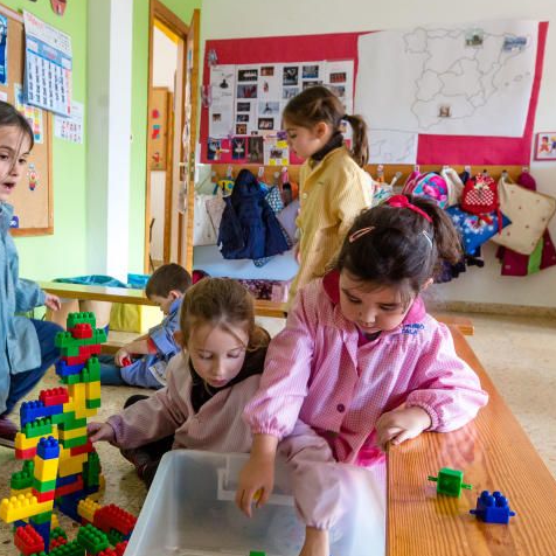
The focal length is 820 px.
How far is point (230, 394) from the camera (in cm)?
154.8
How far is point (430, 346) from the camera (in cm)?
134.5
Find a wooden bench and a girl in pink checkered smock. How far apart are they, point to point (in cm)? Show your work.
Wooden bench: pixel (141, 300), depth ≈ 277.3 cm
Girl in pink checkered smock: pixel (356, 374), depth ≈ 137.4 cm
Offset in the image plane ≈ 44.2 cm
Depth offset = 277.3 - 137.4 = 139.9 cm
Distance = √(offset in the image plane² + depth offset²) = √(44.2² + 139.9²) = 146.7 cm
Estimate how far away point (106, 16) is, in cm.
342.4
